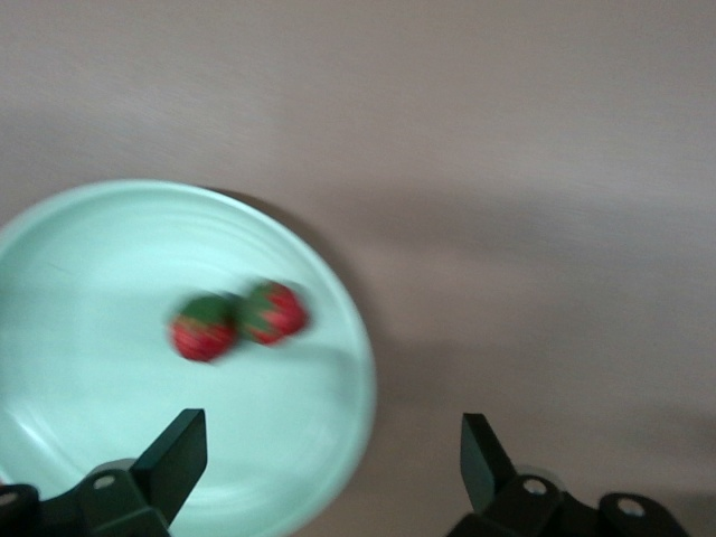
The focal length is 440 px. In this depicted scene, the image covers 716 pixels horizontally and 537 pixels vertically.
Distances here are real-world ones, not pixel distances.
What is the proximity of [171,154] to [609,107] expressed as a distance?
217 mm

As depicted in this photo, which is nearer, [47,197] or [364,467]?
[47,197]

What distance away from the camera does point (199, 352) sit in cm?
20.6

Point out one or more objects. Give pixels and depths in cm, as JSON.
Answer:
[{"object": "round shallow plate", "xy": [67, 270], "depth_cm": 21.3}]

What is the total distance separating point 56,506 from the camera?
10.2cm

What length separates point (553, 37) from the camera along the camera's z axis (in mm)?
206

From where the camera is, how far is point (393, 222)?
0.729 ft

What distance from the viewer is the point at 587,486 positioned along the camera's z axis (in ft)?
0.86

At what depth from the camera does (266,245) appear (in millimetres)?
210

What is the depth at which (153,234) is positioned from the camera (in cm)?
21.1

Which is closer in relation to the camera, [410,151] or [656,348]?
[410,151]

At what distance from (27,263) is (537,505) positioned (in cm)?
23.3

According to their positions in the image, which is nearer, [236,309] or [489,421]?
[236,309]

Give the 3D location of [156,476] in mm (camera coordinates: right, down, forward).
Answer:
(-55, 54, 115)

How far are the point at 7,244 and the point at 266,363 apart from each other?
13.1 centimetres

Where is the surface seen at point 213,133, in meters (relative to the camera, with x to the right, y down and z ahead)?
(-0.072, -0.068, 0.209)

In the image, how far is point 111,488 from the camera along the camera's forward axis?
0.10 metres
